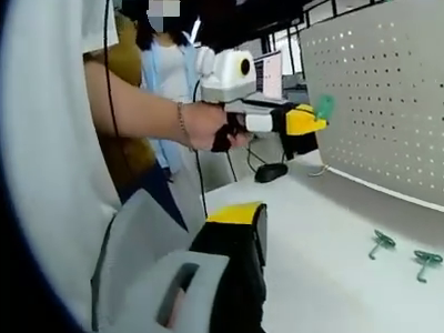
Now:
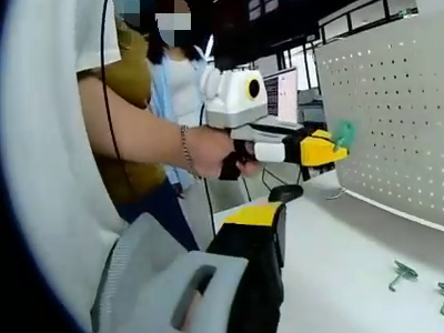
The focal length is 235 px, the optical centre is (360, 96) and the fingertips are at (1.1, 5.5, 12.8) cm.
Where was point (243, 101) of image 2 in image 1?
[236, 78]
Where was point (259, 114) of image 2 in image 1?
[249, 91]
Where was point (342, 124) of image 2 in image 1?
[322, 98]
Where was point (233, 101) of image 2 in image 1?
[227, 77]
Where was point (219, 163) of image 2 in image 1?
[211, 136]
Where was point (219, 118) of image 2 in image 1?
[213, 93]
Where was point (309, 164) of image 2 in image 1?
[294, 135]
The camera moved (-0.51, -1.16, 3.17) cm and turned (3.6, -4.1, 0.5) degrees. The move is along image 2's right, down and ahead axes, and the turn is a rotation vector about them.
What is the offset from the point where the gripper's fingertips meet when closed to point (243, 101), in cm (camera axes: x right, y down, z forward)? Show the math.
In image 1: (236, 78)
Lens distortion: too large to triangulate
Depth by eye ≈ 24.7 cm
Right of the camera ≈ -13.5 cm
Down from the camera ≈ 0.5 cm
From the fingertips = (right, down, depth) − fingertips = (-13.5, 0.5, 24.7) − (1.1, 5.5, 12.8) = (-14.6, -5.0, 11.9) cm
Is that point where the fingertips would close? no
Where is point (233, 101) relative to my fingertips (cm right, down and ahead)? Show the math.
In image 1: (227, 77)
Lens distortion: too large to triangulate
Depth by eye ≈ 23.5 cm
Right of the camera ≈ -14.2 cm
Down from the camera ≈ 0.5 cm
From the fingertips = (right, down, depth) − fingertips = (-14.2, 0.5, 23.5) − (1.1, 5.5, 12.8) = (-15.3, -5.0, 10.7) cm
Is that point where the fingertips would close? no
